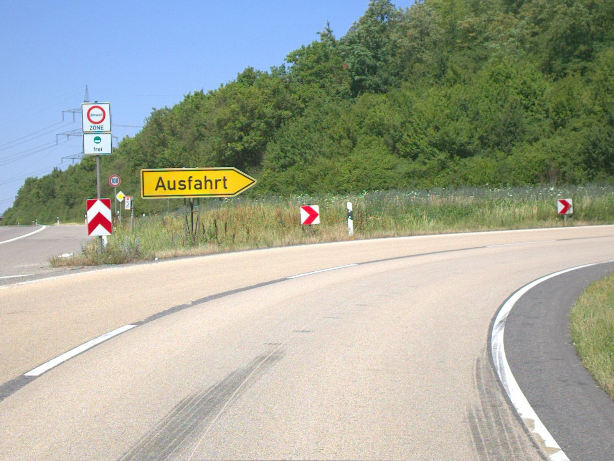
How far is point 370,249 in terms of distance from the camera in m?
29.4

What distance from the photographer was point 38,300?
17131mm

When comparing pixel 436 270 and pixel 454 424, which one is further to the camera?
pixel 436 270

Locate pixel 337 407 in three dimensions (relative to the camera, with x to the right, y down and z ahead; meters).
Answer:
(0.22, 1.24, 9.30)

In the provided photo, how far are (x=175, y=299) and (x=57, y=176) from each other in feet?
34.6

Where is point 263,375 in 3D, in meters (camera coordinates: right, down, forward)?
(-0.35, 1.17, 10.65)

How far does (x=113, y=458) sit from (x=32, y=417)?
1.41 metres

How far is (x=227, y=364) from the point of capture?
11.4 metres

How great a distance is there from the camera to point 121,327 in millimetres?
14043

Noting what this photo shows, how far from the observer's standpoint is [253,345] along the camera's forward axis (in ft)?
41.5

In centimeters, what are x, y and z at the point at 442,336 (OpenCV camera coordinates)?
(142, 110, 1384)

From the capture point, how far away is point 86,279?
20.9m

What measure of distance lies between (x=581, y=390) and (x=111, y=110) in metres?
18.1

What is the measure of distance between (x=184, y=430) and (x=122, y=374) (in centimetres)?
245

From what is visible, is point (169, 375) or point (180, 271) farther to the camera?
point (180, 271)

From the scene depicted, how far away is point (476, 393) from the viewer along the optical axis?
1015 centimetres

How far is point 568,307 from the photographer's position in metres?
17.4

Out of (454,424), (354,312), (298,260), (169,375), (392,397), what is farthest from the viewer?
(298,260)

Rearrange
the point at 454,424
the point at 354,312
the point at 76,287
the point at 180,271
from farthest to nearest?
the point at 180,271, the point at 76,287, the point at 354,312, the point at 454,424

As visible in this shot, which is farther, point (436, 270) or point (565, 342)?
point (436, 270)

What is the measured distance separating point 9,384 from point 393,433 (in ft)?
11.1

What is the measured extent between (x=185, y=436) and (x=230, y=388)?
1.84 metres

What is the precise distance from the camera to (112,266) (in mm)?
23716
